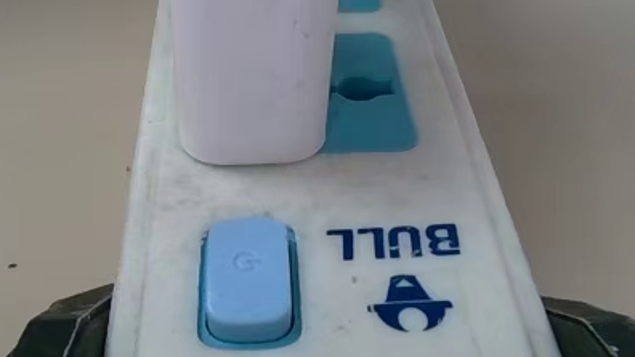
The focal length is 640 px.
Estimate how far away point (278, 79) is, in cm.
8.6
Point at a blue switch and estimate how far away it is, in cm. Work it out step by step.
Pixel: (247, 256)
Edges: (202, 280), (292, 280)
Span in the image = 292 − 202 = 90 px
True span ≈ 1.1 cm
Depth = focal length × true span ÷ span in the image = 640 × 1.1 ÷ 90 = 7.8 cm
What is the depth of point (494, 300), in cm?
7.9
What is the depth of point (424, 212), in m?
0.09
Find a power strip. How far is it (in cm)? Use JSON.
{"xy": [390, 356], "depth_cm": 7.4}
